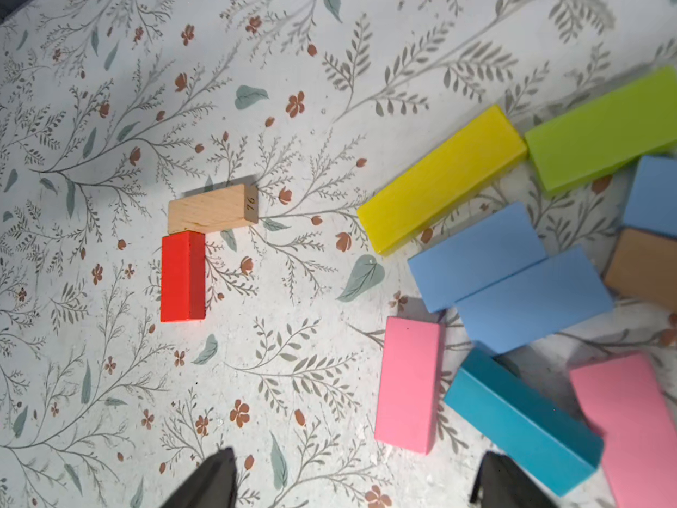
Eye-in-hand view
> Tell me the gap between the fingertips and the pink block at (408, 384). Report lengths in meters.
0.094
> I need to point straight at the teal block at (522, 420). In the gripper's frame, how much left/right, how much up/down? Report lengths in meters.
0.065 right; 0.032 down
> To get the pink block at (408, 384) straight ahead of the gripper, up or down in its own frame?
down
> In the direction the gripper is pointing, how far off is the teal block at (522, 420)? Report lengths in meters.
0.046
